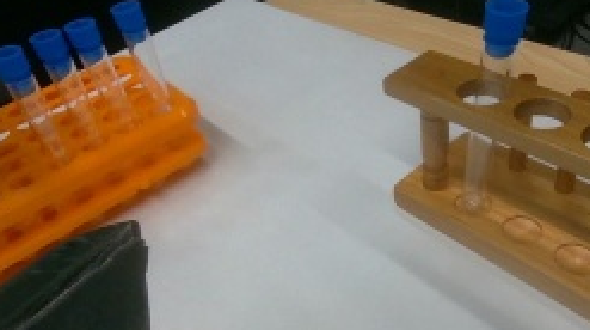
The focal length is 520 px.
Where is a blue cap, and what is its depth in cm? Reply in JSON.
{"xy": [505, 8], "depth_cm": 20.2}
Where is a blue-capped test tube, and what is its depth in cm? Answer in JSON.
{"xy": [5, 58], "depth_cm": 26.0}
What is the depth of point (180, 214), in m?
0.333
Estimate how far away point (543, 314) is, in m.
0.243
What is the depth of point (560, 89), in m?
0.407
